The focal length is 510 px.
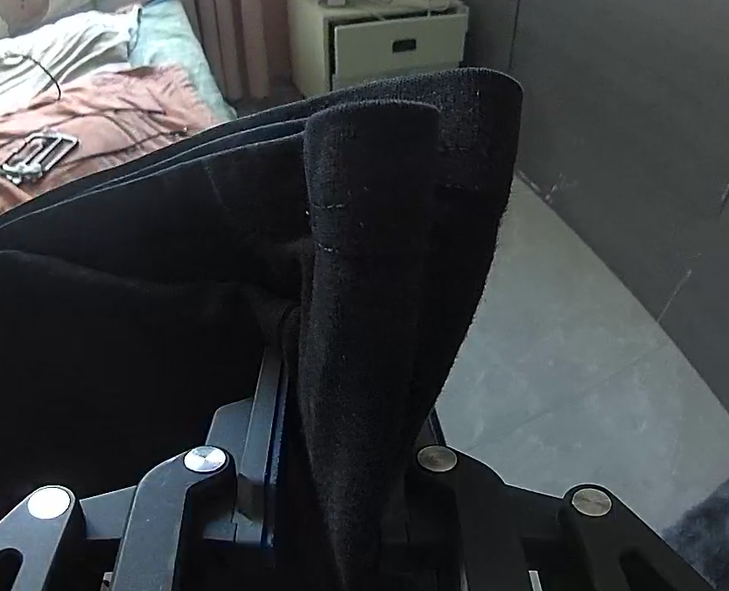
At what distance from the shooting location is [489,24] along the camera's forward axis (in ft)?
4.21

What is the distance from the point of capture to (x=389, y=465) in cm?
8.2

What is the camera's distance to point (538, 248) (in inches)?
46.94

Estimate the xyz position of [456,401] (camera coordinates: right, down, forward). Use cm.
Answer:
(16.2, 18.7, 90.9)

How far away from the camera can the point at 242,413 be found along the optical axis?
9.8 cm

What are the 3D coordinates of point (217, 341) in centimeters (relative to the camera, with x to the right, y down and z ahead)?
(-3.7, 1.2, 13.2)

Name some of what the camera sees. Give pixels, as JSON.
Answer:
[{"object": "black garment", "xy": [126, 270]}]

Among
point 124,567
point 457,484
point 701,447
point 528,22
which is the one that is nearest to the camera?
point 124,567

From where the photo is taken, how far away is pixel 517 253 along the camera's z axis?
117.5cm

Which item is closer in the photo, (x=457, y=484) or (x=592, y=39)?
(x=457, y=484)

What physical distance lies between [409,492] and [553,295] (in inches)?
42.57

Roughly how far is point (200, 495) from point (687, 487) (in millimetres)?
994

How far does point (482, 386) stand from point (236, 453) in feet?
2.90

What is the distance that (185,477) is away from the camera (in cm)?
7.5

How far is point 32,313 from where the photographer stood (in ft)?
0.41

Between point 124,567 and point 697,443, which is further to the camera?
point 697,443

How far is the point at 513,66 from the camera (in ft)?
4.17

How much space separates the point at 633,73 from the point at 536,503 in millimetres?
1134
